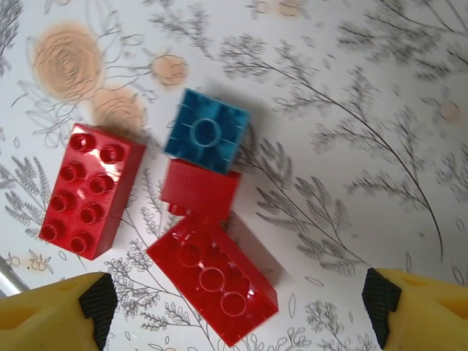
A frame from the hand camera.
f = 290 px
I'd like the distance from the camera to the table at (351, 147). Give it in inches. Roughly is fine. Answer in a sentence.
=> The distance between the lens and the table at (351, 147) is 6 inches.
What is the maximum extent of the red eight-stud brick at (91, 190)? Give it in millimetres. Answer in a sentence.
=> Based on the photo, the length of the red eight-stud brick at (91, 190) is estimated at 62 millimetres.
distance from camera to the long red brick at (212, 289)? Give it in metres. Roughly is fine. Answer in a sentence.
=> The estimated depth of the long red brick at (212, 289) from the camera is 0.14 metres.
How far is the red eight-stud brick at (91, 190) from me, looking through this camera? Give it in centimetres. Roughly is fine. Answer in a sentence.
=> Looking through the camera, the red eight-stud brick at (91, 190) is about 14 centimetres away.
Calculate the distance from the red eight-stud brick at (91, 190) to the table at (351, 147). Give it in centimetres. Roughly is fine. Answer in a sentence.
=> A straight line from the red eight-stud brick at (91, 190) to the table at (351, 147) would be 13 centimetres long.
